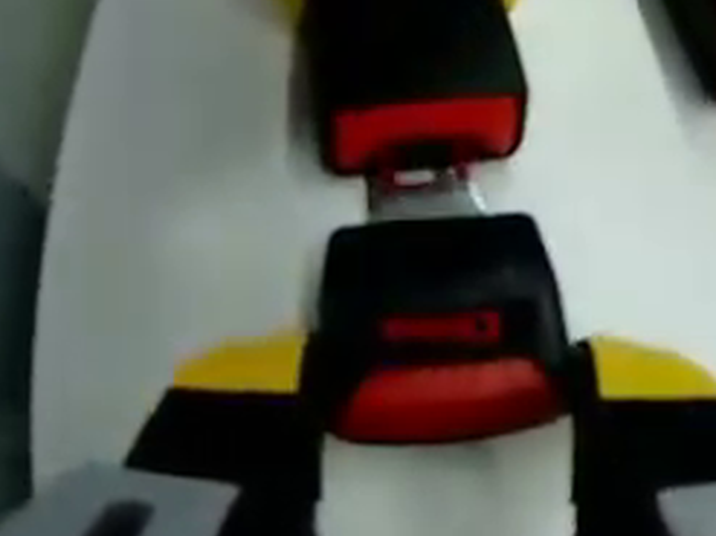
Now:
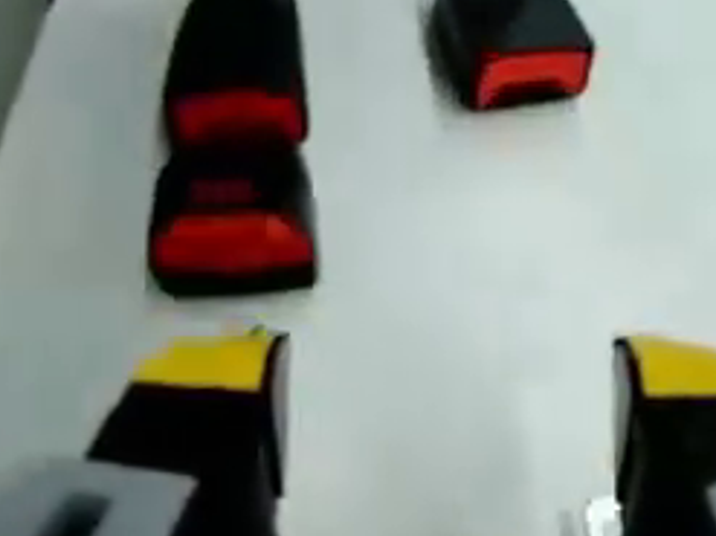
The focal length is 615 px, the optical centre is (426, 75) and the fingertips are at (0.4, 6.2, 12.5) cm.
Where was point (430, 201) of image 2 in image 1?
[693, 228]
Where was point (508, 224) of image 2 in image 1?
out of view
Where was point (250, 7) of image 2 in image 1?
out of view
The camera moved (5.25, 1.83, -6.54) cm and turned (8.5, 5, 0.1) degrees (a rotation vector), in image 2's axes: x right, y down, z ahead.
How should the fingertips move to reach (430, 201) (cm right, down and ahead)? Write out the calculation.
Match in image 1: (693, 228)
Lens distortion: too large to triangulate
Depth ≈ 20.7 cm
Right of the camera = (x - centre x) × depth / focal length = (430 - 426) × 20.7 / 615 = 0.1 cm
Down from the camera = (y - centre y) × depth / focal length = (201 - 75) × 20.7 / 615 = 4.2 cm
From the fingertips = (right, down, depth) - fingertips = (0.1, 4.2, 20.7) - (0.4, 6.2, 12.5) = (-0.3, -2.0, 8.2) cm
Is that point where the fingertips would close? no
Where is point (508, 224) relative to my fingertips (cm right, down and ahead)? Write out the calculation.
Match in image 1: out of view, so can't triangulate
Depth ≈ 20.2 cm
Right of the camera ≈ 2.8 cm
Down from the camera ≈ 5.0 cm
From the fingertips = (right, down, depth) - fingertips = (2.8, 5.0, 20.2) - (0.4, 6.2, 12.5) = (2.4, -1.2, 7.7) cm
Is that point where the fingertips would close? no
